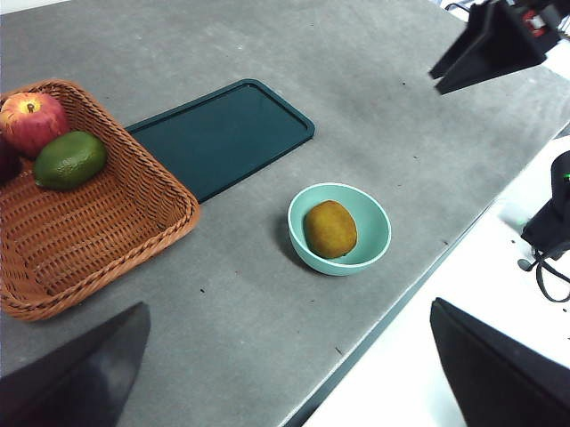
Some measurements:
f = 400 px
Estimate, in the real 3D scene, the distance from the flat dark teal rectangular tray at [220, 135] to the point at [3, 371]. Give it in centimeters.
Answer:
37.5 cm.
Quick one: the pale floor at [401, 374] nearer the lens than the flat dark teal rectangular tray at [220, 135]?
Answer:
Yes.
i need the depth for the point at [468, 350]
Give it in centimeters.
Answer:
9.9 cm.
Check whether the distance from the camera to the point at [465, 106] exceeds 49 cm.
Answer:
Yes.
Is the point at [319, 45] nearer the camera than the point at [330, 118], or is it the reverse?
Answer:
The point at [330, 118].
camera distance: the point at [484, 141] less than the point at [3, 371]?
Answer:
No.
